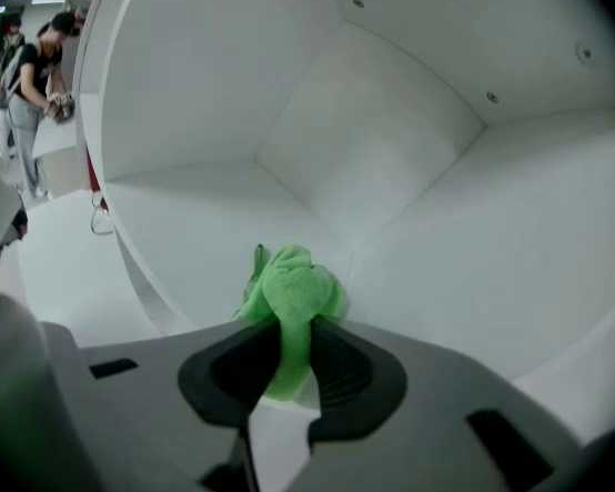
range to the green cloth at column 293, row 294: 107 millimeters.
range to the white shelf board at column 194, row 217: 143 millimeters.
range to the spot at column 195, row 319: 101 millimeters.
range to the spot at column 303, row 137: 238 millimeters.
